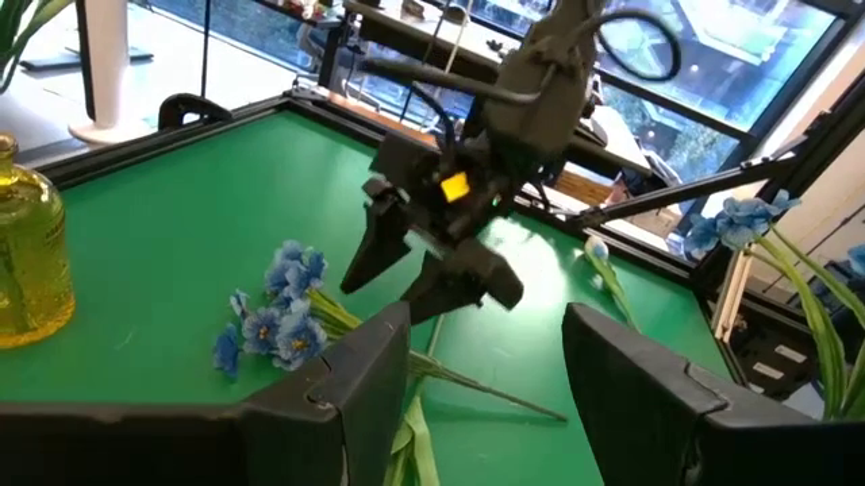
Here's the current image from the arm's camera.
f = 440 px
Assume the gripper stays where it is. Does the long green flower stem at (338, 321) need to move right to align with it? Yep.
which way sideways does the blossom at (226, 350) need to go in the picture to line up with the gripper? Right.
